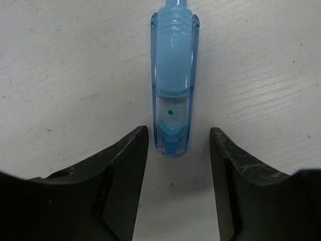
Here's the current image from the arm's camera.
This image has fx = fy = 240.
Find the depth of the blue pen at [174, 79]. (in cm) Answer in a sentence.
Answer:
Its depth is about 13.1 cm.
